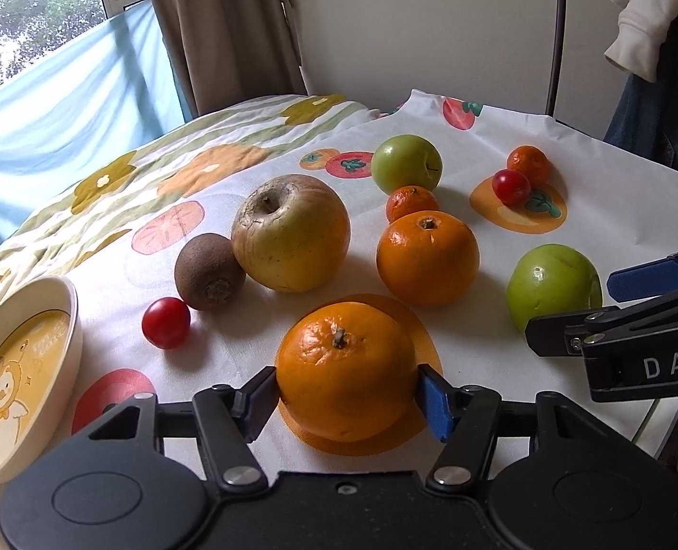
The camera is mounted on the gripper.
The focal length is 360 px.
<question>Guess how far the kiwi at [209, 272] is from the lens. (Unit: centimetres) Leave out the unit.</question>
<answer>20.8</answer>
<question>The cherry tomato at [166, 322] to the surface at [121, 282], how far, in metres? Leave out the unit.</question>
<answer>0.111</answer>
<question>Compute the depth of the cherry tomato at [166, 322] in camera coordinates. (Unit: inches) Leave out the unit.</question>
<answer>7.7</answer>
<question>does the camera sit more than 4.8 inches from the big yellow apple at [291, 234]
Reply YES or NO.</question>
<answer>YES.</answer>
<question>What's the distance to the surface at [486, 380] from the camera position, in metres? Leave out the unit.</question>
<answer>0.161</answer>
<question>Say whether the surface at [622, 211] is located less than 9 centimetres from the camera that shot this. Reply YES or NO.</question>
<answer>NO.</answer>
